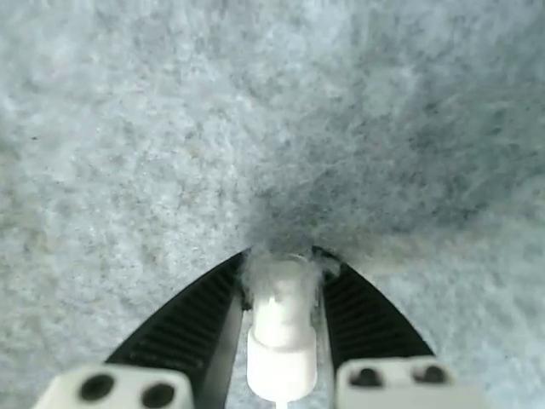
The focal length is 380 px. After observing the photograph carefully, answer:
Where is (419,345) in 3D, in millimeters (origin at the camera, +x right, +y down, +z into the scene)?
(33, 31, 86)

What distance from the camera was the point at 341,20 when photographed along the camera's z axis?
9.6cm

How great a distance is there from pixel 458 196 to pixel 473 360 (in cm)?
7.5

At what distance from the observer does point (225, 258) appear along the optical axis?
0.414 feet

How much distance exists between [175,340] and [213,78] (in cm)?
6.6

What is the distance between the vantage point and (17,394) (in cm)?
15.0

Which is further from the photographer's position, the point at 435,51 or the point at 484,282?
the point at 484,282

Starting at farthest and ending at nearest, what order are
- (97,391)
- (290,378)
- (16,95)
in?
(290,378), (16,95), (97,391)

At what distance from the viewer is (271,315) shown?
11.8 centimetres

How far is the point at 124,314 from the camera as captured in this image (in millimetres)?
135

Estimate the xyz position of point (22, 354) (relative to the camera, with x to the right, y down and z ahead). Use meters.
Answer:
(-0.092, 0.055, 0.141)

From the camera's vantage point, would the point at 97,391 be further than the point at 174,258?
No

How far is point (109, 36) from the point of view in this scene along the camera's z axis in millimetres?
95

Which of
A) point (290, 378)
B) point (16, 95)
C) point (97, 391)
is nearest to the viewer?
point (97, 391)

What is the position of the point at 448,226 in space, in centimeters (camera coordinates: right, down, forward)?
(5.7, 0.7, 12.5)

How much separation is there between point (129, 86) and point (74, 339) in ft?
0.309

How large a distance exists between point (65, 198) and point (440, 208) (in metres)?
0.115

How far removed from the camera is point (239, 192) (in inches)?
4.56

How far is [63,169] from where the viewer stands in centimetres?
11.0

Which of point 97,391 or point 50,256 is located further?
point 50,256

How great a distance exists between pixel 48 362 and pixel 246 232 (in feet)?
0.304

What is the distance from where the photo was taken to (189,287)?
0.363ft
